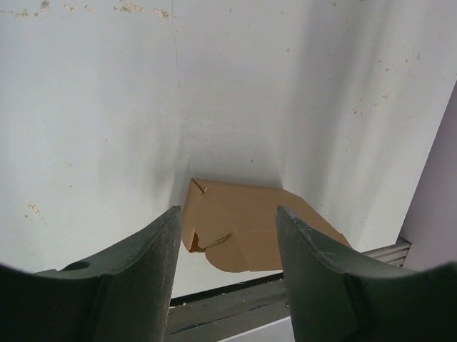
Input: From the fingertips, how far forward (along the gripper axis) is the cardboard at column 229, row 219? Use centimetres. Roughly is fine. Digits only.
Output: 8
